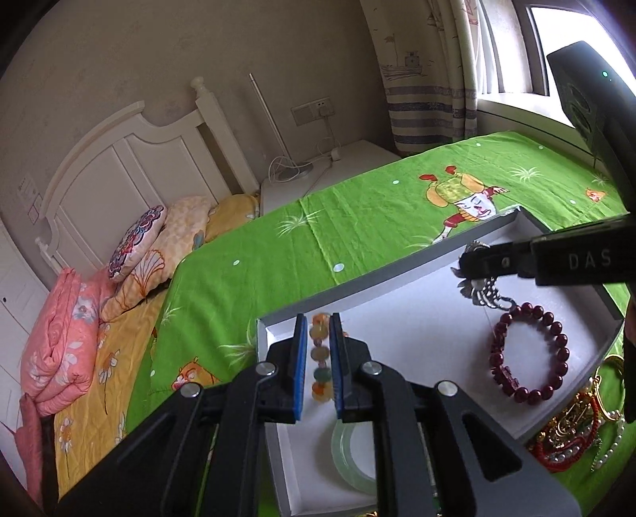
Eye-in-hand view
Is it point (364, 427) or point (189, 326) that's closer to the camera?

Point (364, 427) is nearer.

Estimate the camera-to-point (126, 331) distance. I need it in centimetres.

About 62.3 cm.

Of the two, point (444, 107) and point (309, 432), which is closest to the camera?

That would be point (309, 432).

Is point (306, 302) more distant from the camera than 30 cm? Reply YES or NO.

NO.

